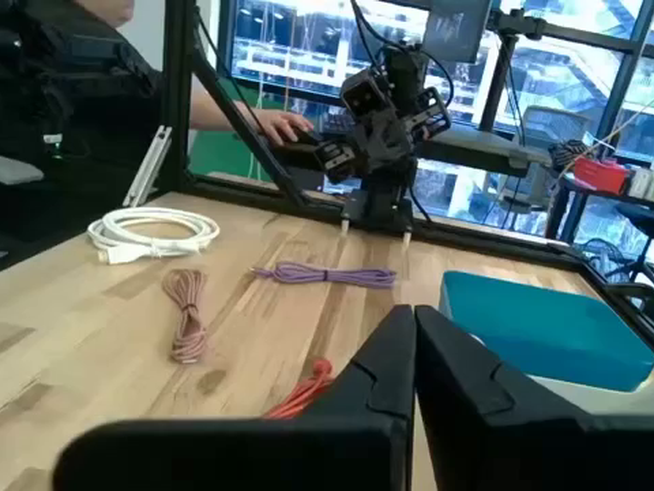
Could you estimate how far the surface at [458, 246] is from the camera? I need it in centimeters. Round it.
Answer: ~76 cm
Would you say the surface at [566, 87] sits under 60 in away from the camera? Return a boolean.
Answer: False
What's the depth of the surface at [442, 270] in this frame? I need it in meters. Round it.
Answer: ~0.65 m
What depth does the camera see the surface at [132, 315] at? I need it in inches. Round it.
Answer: ~17 in
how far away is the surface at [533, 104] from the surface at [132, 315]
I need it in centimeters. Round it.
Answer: ~365 cm
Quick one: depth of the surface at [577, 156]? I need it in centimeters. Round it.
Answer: ~233 cm
